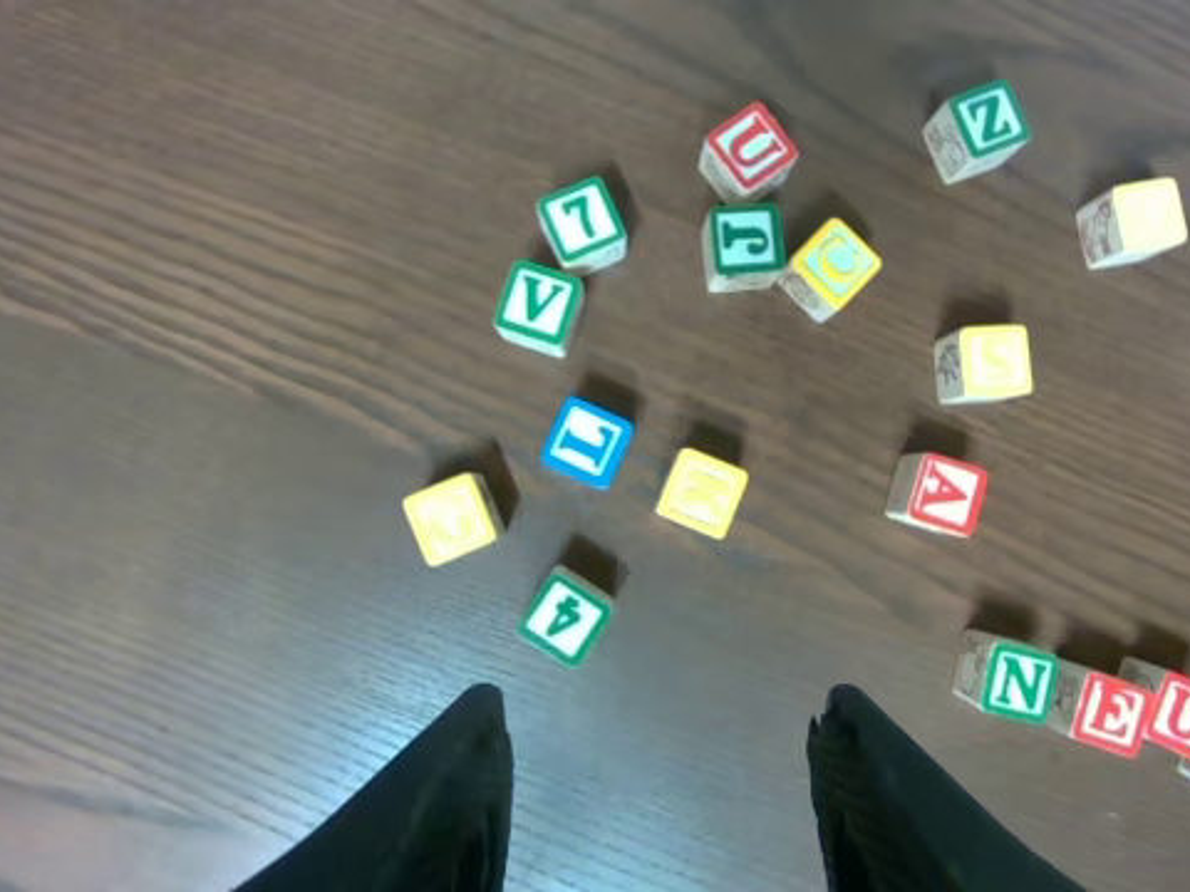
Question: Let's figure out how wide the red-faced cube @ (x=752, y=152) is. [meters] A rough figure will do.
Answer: About 0.04 m.

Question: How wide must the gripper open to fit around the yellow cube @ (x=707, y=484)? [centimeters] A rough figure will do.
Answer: Roughly 3 cm.

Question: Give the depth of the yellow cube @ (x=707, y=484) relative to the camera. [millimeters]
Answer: Depth: 335 mm.

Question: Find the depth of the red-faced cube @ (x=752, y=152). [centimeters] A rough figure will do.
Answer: 34 cm from the camera.

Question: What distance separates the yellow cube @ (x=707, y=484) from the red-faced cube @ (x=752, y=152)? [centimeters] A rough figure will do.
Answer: Just about 14 cm.

